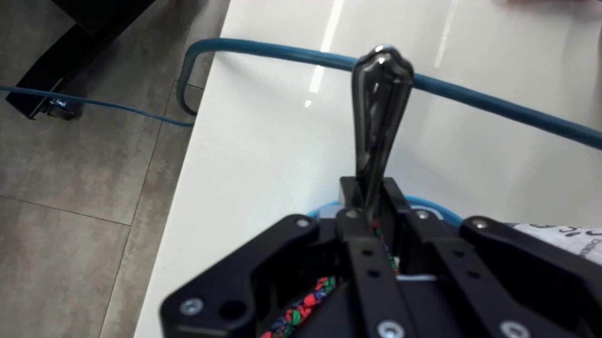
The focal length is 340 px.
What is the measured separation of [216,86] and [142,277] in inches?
39.09

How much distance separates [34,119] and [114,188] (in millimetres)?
290

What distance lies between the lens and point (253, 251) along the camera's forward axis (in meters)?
0.104

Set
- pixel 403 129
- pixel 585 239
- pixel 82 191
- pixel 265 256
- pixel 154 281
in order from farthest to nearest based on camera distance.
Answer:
pixel 82 191 → pixel 403 129 → pixel 154 281 → pixel 585 239 → pixel 265 256

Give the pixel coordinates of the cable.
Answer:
(291, 54)

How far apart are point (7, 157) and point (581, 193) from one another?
4.186 feet

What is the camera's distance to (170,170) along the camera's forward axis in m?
1.058

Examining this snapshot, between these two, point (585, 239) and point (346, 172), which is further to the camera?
point (346, 172)

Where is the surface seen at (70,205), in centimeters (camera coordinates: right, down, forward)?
(-68.0, 10.4, 100.9)

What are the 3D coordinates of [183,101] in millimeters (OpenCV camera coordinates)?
(-139, -80, 400)

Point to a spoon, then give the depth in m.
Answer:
(379, 108), 0.143 m

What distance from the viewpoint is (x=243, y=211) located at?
0.244m

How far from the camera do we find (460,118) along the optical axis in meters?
0.272

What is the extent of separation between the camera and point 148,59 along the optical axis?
1040 mm

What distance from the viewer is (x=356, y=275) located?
88 mm

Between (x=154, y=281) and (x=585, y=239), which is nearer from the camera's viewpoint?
(x=585, y=239)

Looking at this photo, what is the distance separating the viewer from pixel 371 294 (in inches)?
3.11

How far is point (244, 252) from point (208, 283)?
16 millimetres

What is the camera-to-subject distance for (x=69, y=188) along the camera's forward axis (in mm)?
1008
